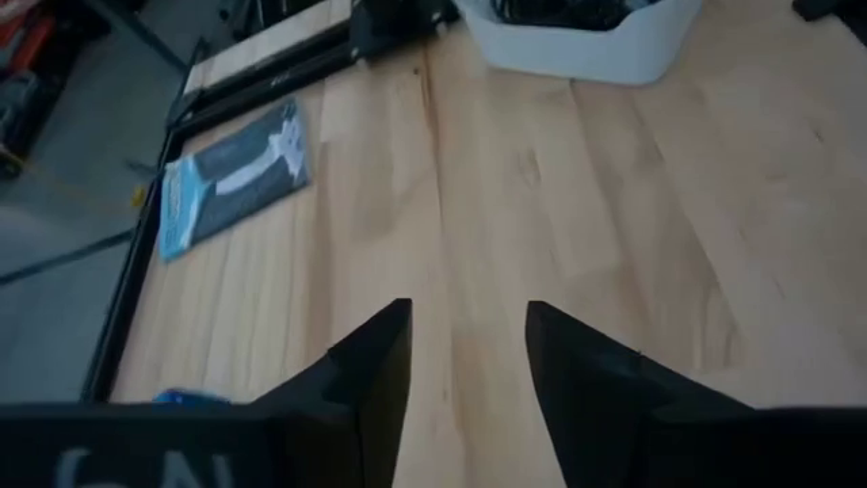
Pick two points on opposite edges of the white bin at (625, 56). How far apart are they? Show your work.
True size ≈ 18.0 cm
Edges: (477, 42), (680, 42)
Size in the image = 680 - 477 = 203 px
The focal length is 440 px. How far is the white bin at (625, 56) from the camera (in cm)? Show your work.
Depth = focal length * true size / size in the image = 440 * 18.0 / 203 = 39.0 cm
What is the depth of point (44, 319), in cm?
219.8
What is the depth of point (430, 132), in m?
0.454
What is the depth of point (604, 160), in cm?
35.9
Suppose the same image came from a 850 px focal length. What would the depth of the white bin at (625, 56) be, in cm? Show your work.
Depth = focal length * true size / size in the image = 850 * 18.0 / 203 = 75.4 cm
